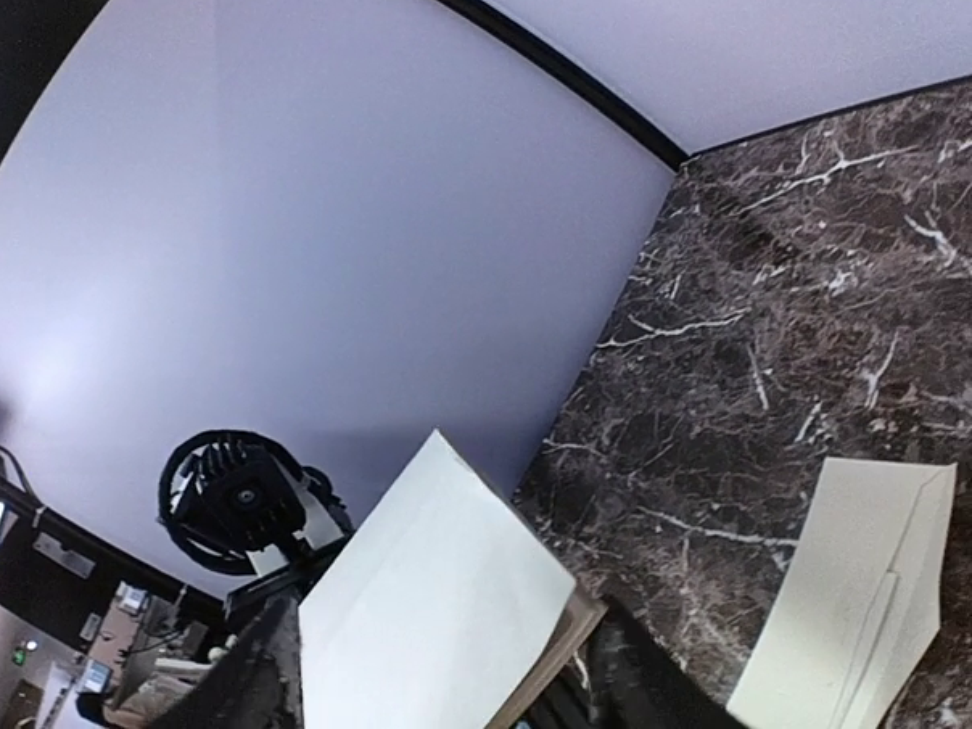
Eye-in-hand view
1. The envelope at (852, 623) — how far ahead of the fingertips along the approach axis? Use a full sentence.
The approach depth from the fingertips to the envelope at (852, 623) is about 9.9cm.
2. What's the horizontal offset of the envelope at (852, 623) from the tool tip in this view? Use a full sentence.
To line the gripper up with the envelope at (852, 623), it needs to move 27.6cm right.
